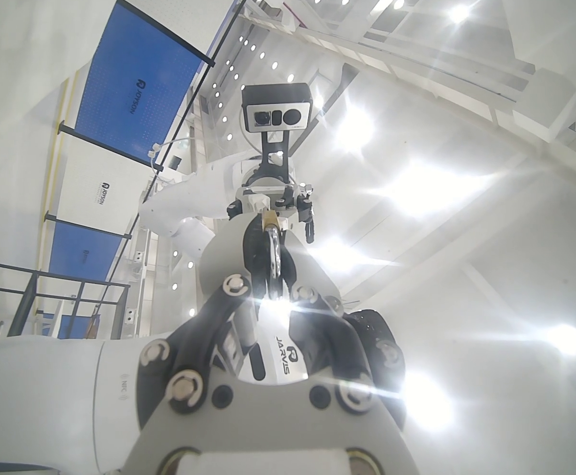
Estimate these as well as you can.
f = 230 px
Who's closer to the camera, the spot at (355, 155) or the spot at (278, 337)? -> The spot at (278, 337)
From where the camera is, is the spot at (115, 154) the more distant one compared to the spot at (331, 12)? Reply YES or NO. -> NO
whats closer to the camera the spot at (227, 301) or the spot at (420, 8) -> The spot at (227, 301)
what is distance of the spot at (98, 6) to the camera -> 0.29 m
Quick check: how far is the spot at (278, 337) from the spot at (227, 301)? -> 0.43 m
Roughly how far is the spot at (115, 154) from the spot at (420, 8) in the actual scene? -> 5.89 m
